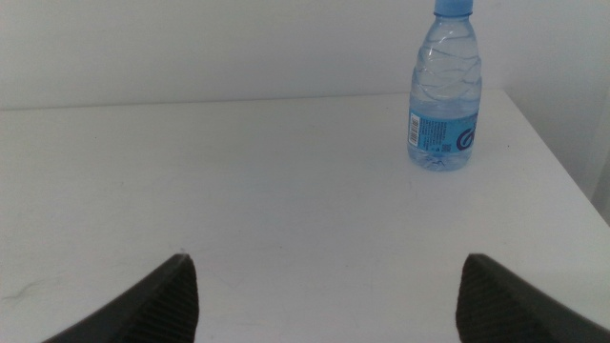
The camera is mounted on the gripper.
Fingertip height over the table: 150 mm
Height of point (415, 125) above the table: 48 mm
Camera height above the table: 240 mm
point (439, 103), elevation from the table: 74 mm
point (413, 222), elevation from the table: 0 mm
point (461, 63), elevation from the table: 110 mm
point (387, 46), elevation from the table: 69 mm
